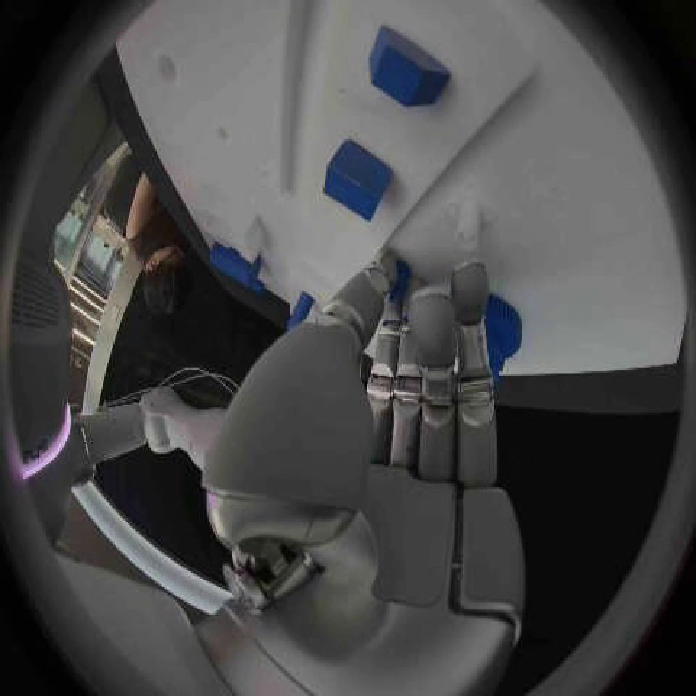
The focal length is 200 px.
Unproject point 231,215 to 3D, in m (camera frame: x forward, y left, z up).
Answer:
(0.139, 0.104, 0.093)

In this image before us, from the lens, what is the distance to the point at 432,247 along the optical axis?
97mm

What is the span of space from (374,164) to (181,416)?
446 mm

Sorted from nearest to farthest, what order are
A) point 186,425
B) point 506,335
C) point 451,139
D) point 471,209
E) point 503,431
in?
point 451,139, point 471,209, point 506,335, point 186,425, point 503,431

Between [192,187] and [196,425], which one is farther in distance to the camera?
[196,425]

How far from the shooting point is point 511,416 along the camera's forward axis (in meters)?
0.48

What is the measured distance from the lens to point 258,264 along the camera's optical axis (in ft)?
0.72

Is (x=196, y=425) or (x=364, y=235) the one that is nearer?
(x=364, y=235)

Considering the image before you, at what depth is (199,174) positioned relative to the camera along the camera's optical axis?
0.356 feet

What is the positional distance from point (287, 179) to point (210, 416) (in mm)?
351

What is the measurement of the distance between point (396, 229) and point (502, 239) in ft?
0.18

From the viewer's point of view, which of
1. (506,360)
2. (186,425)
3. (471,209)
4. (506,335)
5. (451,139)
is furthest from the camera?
(186,425)

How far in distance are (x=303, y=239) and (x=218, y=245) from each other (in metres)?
0.13

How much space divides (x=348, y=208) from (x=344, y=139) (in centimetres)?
2.3

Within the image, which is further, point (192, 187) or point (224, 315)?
point (224, 315)

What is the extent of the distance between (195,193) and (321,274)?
140 millimetres

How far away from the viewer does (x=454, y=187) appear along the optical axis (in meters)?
0.06

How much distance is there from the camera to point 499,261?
79 mm

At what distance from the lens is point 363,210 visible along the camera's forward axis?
0.07m

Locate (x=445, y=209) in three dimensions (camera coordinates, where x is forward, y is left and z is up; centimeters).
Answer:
(7.4, -4.2, 4.9)

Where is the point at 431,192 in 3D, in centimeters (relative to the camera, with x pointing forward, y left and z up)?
(7.0, -3.4, 5.3)

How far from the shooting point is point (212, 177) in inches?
4.21

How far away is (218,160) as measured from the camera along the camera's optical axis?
9.1 cm
